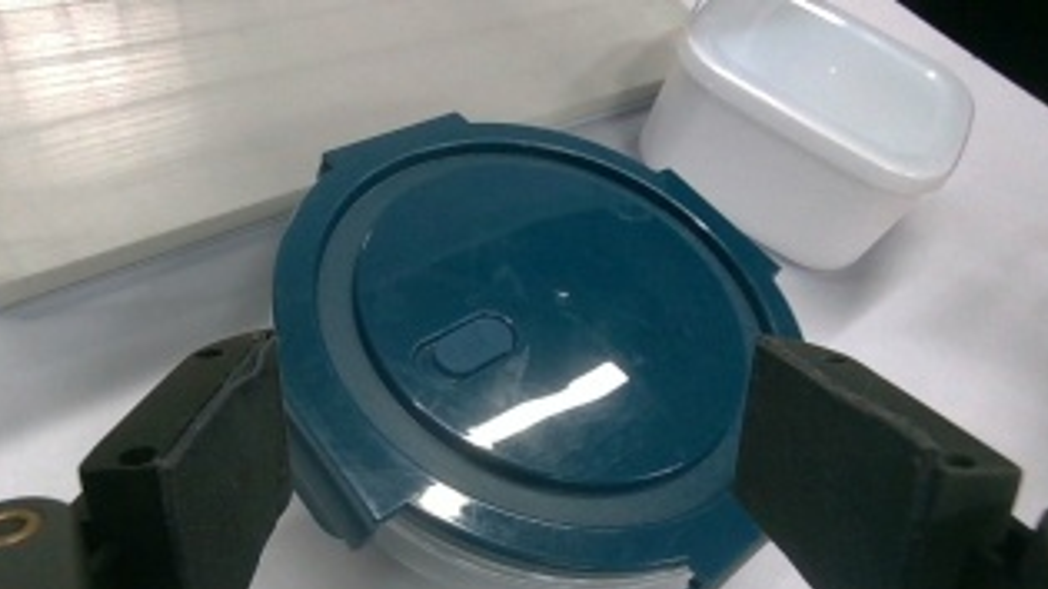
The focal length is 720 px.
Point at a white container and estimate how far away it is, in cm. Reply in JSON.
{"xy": [810, 121], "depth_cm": 28.0}
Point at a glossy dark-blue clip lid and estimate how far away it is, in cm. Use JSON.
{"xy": [527, 301], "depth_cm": 18.9}
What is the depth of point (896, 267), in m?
0.35
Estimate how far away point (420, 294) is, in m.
0.18
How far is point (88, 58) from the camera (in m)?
0.28
